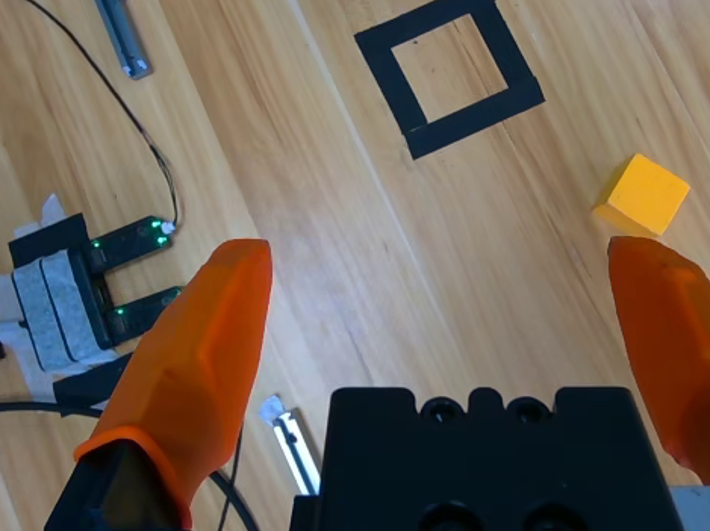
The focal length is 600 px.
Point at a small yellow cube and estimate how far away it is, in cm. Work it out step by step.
Position in the image: (641, 198)
Endpoints: (612, 180), (673, 217)
Apparent span = sqrt((673 - 612)**2 + (217 - 180)**2) = 71 px
Physical span ~ 4.4 cm
Depth = focal length * physical span / apparent span = 600 * 4.4 / 71 = 37.2 cm
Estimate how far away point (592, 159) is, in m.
0.413
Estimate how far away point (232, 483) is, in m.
0.392
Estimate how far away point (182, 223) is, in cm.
41.3
